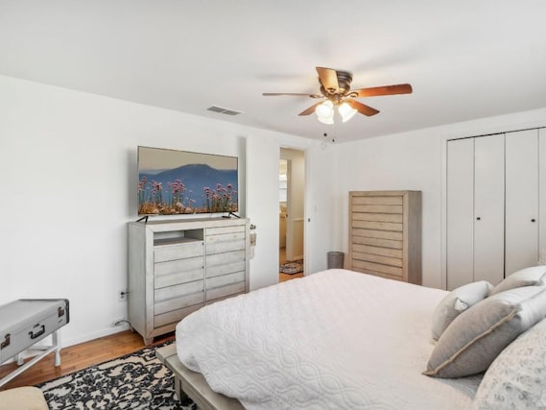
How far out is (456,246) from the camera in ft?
12.5

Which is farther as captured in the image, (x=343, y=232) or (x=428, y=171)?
(x=343, y=232)

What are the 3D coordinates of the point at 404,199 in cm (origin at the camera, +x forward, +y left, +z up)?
(379, -169, 7)

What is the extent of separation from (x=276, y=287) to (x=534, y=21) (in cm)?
228

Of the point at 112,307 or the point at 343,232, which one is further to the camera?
the point at 343,232

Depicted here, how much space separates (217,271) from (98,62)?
2.12m

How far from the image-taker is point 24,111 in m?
2.46

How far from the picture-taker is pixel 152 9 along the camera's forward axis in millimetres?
1525

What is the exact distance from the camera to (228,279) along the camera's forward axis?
10.8 feet

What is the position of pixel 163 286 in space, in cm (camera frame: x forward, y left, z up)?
(278, 102, -76)

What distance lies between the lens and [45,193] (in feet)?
8.42

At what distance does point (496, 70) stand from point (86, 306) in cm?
396

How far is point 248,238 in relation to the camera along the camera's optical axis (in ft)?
11.4

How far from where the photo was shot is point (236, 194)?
12.1ft

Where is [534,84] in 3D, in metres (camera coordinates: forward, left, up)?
(2.45, -2.18, 1.01)

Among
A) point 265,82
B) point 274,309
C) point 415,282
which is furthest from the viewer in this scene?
point 415,282

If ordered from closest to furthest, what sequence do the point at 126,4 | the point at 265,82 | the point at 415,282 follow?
the point at 126,4
the point at 265,82
the point at 415,282

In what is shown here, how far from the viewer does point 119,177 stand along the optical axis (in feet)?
9.71

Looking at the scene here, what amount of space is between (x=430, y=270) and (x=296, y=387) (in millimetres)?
3438

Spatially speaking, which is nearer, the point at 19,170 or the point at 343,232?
the point at 19,170

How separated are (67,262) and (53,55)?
170 cm

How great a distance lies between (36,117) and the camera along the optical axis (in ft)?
8.26

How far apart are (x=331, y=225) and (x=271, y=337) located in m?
3.75
